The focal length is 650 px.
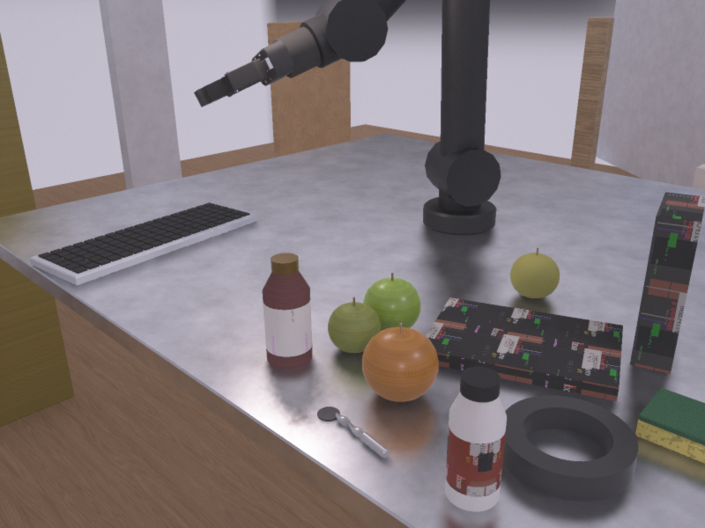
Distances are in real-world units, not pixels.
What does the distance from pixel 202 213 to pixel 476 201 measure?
1.604 ft

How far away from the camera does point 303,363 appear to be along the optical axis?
724 millimetres

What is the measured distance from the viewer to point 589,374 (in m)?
0.673

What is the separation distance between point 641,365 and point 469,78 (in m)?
0.534

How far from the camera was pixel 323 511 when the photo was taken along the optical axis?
1.734 metres

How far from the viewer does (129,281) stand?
94.5 centimetres

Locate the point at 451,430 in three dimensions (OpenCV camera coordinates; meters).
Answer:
(0.077, 0.130, 0.506)

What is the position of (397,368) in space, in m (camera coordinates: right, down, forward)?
(0.043, 0.100, 0.620)

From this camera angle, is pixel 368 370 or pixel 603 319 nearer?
pixel 368 370

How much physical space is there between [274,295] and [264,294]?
0.014 meters

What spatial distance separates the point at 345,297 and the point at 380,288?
0.127 m

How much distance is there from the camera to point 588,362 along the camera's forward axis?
27.39 inches

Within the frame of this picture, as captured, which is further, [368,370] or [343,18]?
[343,18]

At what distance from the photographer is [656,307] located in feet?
2.242

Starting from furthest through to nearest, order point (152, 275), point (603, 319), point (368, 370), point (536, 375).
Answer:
point (152, 275), point (603, 319), point (536, 375), point (368, 370)

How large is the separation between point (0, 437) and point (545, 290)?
1873mm

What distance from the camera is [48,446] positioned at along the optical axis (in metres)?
1.997

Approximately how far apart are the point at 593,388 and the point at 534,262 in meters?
0.230

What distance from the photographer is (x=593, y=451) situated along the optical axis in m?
0.585

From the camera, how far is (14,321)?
203.1 centimetres

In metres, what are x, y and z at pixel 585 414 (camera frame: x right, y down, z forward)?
(0.214, 0.139, 0.597)

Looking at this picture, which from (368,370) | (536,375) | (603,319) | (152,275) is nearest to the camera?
(368,370)

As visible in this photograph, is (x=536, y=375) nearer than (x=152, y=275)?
Yes
